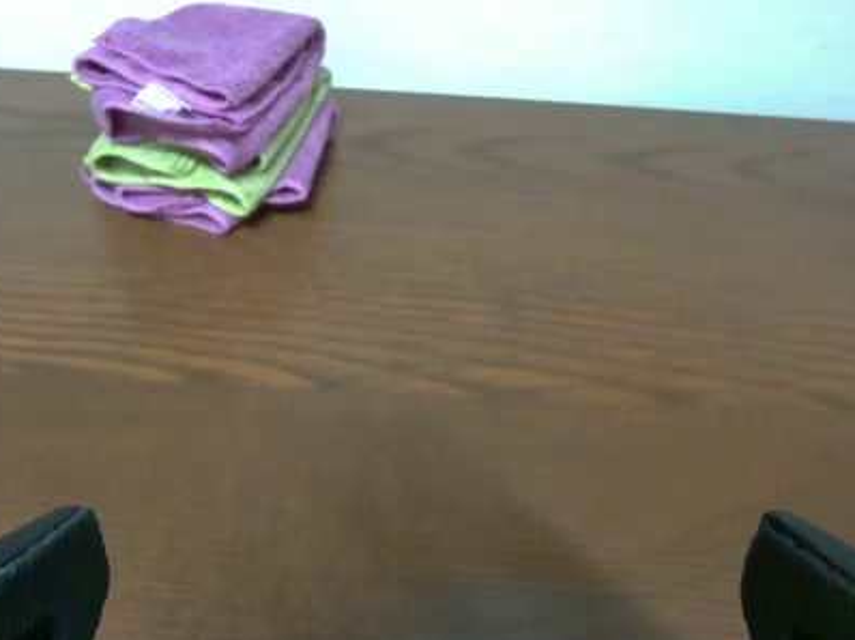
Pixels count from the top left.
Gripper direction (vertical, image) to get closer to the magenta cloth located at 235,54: up.
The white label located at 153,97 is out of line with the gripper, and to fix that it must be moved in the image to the right.
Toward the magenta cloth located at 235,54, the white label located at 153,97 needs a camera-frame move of 3.1 cm right, 3.6 cm up and 4.1 cm forward.
